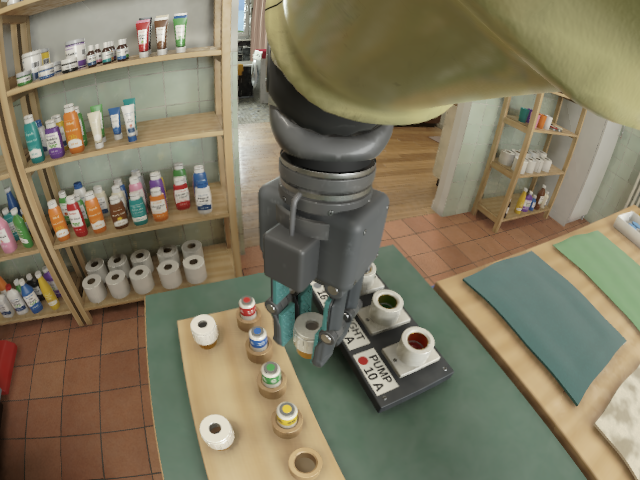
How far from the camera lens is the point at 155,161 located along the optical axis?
1.386 m

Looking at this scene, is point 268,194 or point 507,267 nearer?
point 268,194

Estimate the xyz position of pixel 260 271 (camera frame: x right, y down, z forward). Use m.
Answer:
(-0.330, 0.175, 1.809)

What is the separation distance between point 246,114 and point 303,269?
4.656 metres

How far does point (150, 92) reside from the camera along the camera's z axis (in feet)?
3.927

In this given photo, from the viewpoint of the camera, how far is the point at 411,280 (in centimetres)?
57.1

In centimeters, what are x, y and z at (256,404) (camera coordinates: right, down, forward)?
(-7.6, 19.7, 35.7)

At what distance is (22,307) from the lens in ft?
3.815

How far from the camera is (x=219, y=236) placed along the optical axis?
1772 mm

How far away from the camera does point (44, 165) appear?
893 mm

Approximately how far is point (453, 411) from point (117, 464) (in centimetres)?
121.4

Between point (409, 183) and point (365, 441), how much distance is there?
2753mm

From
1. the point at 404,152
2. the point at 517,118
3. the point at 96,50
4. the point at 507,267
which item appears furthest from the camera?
the point at 404,152

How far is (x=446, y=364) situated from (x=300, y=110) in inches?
15.13

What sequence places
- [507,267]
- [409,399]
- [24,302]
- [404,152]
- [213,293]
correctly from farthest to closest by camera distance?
[404,152] → [24,302] → [507,267] → [213,293] → [409,399]

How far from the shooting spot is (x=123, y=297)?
4.544 ft

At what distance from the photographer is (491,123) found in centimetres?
207.7

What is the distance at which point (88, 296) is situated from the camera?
1.306m

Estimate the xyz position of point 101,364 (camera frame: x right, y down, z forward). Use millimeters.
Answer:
(-991, 564, 1199)

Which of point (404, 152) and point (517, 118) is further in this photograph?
point (404, 152)

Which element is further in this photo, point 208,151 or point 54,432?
point 208,151

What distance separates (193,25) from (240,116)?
3326mm

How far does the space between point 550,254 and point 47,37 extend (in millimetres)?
1887
